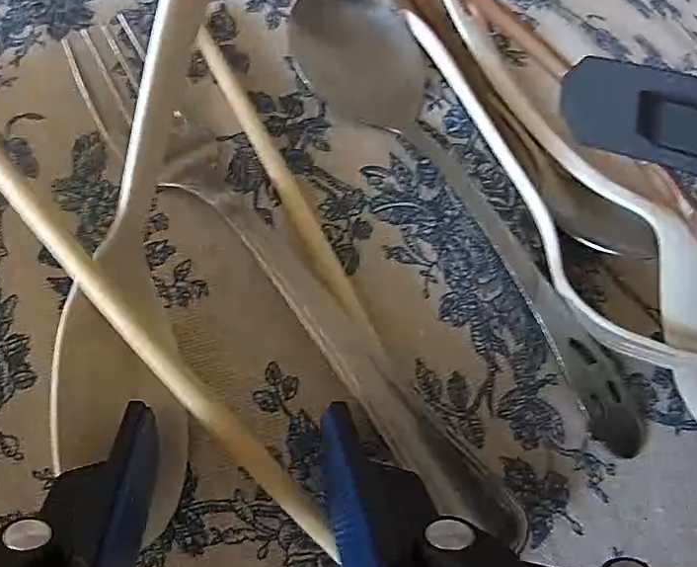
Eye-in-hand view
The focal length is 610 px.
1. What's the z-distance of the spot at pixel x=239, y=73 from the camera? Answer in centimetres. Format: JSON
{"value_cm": 18.0}
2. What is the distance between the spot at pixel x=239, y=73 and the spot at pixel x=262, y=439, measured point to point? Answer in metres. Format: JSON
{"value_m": 0.113}
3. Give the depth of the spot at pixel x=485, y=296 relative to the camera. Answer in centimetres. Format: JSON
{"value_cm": 15.8}
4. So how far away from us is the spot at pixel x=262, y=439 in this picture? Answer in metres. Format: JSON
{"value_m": 0.131}
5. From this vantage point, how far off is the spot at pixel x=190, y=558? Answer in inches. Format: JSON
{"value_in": 4.6}
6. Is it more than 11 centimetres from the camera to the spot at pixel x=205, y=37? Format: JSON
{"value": true}
